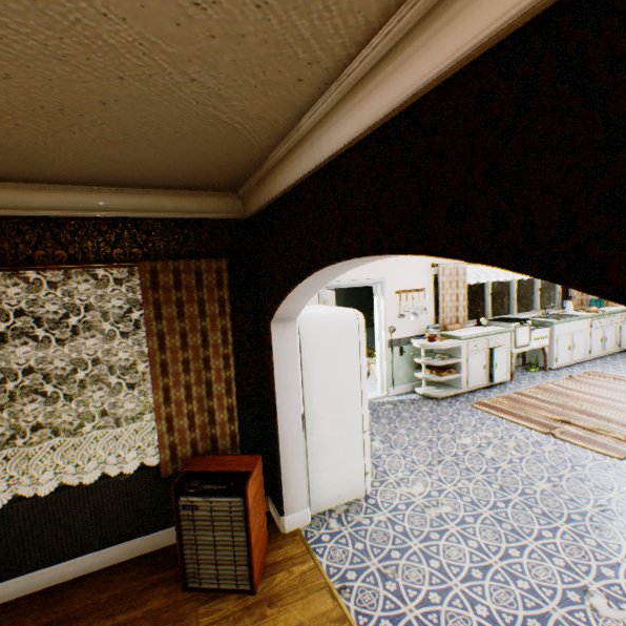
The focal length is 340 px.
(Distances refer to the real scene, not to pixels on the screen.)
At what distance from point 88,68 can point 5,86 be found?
0.37m

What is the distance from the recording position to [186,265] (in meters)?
2.89

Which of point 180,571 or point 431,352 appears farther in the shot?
point 431,352

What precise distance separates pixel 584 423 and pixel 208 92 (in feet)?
20.2

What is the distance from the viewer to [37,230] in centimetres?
252

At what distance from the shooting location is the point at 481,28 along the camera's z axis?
89cm

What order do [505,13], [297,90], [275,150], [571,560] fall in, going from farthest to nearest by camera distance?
1. [571,560]
2. [275,150]
3. [297,90]
4. [505,13]

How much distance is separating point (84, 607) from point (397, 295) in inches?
230

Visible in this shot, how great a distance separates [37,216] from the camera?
99.0 inches

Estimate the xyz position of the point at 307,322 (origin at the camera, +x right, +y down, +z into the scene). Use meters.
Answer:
(-0.06, 0.10, 3.27)

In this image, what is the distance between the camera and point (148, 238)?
2.85 m

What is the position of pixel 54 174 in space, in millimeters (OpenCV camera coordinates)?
(-1770, -942, 2244)

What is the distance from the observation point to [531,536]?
3.05m

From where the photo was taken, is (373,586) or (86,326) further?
(86,326)

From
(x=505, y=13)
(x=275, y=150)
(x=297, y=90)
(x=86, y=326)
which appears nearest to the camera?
(x=505, y=13)

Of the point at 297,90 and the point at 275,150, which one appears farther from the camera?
the point at 275,150

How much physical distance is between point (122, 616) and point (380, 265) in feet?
18.6

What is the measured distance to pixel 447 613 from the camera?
2389mm

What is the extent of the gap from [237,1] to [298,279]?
57.9 inches

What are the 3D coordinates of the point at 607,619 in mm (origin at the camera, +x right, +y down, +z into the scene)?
(1982, 2065, 2324)

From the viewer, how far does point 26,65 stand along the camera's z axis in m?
1.15

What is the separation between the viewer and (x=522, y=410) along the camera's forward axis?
5623mm

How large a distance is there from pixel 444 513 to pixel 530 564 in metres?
0.76
